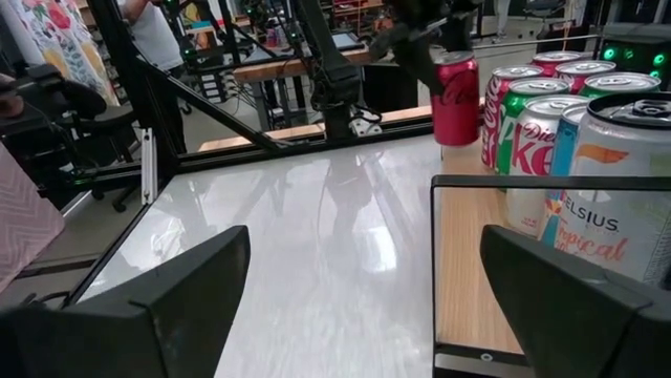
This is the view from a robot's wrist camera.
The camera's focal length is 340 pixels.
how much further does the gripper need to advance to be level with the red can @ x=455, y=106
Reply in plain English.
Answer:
Looking down the gripper's axis, the fingertips are behind the red can @ x=455, y=106 by 14.7 inches.
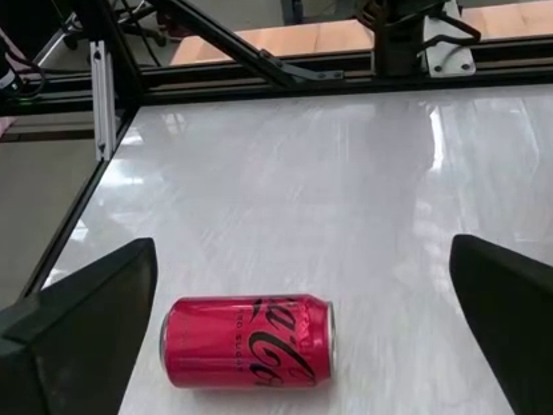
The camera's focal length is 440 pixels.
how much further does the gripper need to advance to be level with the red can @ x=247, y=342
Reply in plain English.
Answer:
Looking down the gripper's axis, the fingertips are behind the red can @ x=247, y=342 by 5.7 inches.
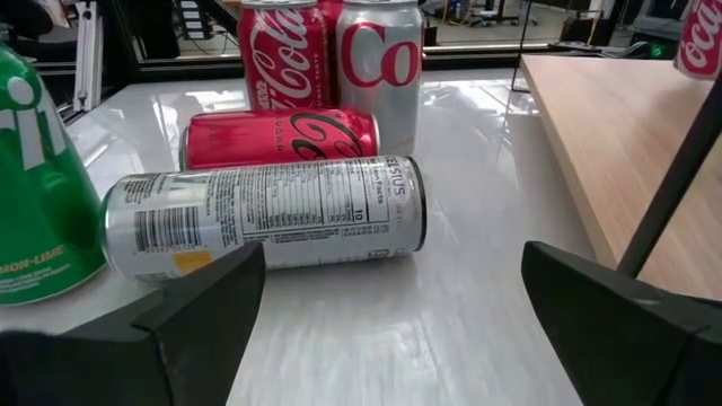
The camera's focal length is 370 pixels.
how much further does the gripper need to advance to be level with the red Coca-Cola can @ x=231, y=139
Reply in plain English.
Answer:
Looking down the gripper's axis, the fingertips are behind the red Coca-Cola can @ x=231, y=139 by 5.0 inches.
